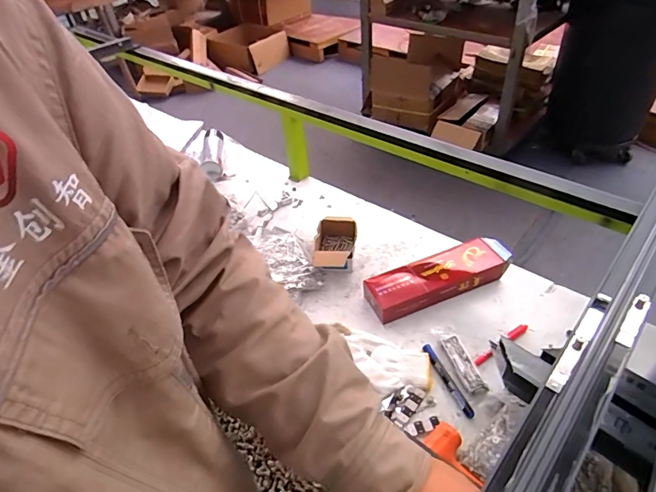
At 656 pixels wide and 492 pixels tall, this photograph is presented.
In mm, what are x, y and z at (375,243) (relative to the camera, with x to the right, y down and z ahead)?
(116, -6, 1062)

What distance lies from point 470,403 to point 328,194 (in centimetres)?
66.3

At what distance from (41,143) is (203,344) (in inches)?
7.46

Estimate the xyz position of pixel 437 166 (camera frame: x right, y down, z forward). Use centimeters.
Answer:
(22.6, -16.5, 90.1)

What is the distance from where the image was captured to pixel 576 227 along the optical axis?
68.89 inches

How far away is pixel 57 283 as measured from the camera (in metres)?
0.199

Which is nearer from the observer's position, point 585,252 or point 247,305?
point 247,305

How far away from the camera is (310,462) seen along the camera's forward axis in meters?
0.323

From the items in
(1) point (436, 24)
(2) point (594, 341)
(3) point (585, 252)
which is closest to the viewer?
(2) point (594, 341)

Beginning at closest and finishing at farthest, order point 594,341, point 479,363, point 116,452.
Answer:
1. point 116,452
2. point 594,341
3. point 479,363

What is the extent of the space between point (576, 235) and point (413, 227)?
3.435 feet

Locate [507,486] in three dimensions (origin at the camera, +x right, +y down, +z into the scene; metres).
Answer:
(0.160, 0.213, 0.385)

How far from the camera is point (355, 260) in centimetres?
101.5

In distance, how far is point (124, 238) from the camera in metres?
0.217

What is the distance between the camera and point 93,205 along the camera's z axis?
0.205 meters

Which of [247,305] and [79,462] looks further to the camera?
[247,305]

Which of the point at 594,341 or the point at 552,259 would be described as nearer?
the point at 594,341

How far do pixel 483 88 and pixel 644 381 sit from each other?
6.988 ft

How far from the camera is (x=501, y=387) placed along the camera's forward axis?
29.17 inches

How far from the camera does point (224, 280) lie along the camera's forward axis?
332 millimetres

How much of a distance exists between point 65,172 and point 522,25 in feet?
6.386

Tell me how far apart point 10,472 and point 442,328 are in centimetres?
75.7

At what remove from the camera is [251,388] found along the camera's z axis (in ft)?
1.079
